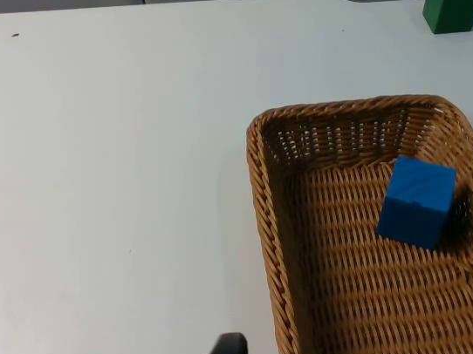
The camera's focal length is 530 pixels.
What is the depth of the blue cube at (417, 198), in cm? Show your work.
Real span ≈ 6.9 cm
Endpoints: (406, 242), (427, 163)
Span in the image = √((427 - 406)² + (242 - 163)²) = 82 px
Distance = focal length · real span / span in the image = 530 · 6.9 / 82 = 44.6 cm
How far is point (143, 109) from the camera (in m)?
0.592
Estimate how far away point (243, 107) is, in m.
0.593
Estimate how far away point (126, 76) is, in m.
0.629
